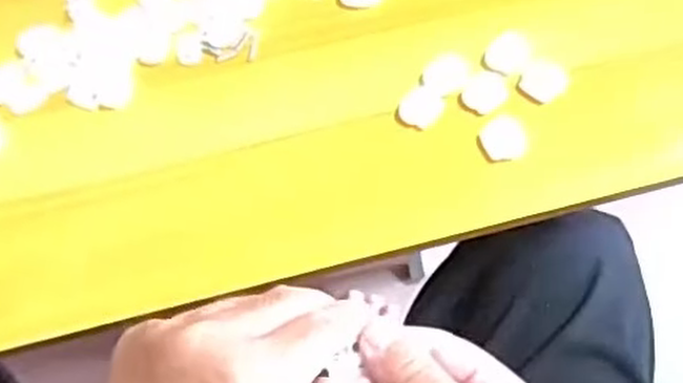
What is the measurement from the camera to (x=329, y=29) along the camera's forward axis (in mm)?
450

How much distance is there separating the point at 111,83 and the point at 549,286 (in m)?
0.262

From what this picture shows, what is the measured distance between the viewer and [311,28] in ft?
1.479

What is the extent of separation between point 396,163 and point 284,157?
0.194 feet

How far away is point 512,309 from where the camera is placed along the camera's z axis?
0.445 meters

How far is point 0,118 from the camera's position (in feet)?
1.462

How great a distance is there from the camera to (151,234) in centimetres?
41.7

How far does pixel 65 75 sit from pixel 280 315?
0.210m

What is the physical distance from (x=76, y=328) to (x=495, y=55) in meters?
0.254

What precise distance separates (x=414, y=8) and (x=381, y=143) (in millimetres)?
82

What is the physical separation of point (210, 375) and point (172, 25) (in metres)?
0.230

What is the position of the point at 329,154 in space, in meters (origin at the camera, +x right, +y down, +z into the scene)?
(-0.006, -0.020, 0.430)

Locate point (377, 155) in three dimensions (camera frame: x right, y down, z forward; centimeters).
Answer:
(2.0, -1.9, 42.9)

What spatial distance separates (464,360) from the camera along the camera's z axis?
1.182 feet

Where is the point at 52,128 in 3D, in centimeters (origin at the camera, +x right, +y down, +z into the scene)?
(-15.2, -3.4, 44.5)

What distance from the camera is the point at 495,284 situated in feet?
1.507

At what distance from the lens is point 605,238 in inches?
17.83

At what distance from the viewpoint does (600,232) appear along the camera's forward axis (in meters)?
0.453
